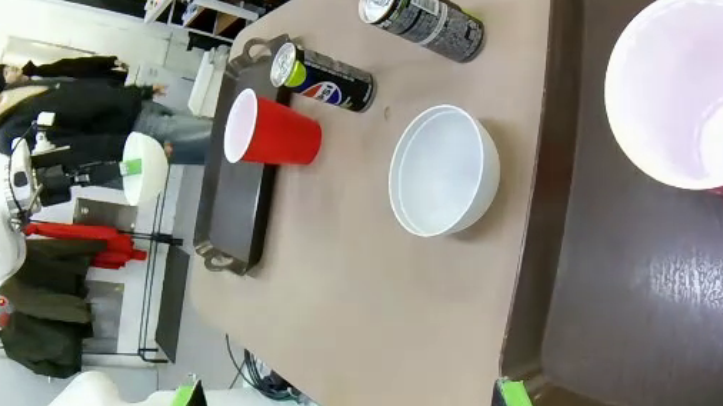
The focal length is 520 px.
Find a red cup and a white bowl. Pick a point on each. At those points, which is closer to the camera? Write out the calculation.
Red cup: at (265, 133), depth ≈ 61.1 cm
White bowl: at (445, 166), depth ≈ 47.1 cm
Depths: 47.1 < 61.1
Closer: white bowl
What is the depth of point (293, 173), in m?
0.73
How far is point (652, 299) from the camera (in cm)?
29.8
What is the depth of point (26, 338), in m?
2.79
